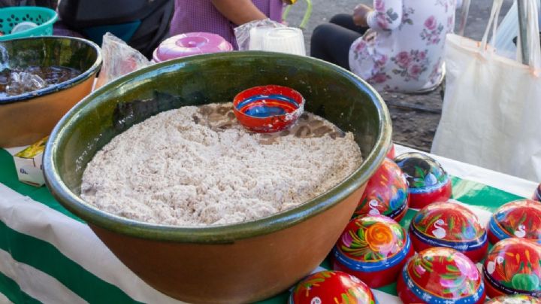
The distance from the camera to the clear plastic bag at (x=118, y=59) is 168 cm.
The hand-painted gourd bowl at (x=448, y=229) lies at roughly 124 cm from the camera.
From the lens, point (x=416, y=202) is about 137 cm away.
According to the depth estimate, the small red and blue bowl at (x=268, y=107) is 142 cm from the camera.
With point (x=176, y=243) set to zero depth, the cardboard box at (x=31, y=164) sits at 43 cm.
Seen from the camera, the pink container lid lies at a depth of 167 cm.
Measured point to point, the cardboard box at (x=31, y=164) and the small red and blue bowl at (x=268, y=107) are 47 cm apart.
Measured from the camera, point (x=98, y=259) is 133 cm away.
